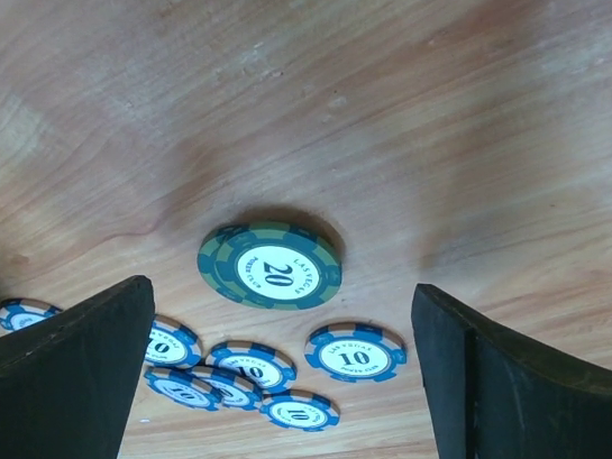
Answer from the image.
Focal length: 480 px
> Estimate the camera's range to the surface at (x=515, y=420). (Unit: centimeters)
7.7 cm
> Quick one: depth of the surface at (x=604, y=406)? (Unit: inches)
2.1 in
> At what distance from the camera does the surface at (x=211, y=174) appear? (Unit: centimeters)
13.4 cm
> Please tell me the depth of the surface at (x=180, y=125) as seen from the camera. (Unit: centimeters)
12.4 cm
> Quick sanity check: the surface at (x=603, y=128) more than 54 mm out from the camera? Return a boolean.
True
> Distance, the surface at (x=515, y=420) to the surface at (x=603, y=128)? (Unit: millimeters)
71 mm
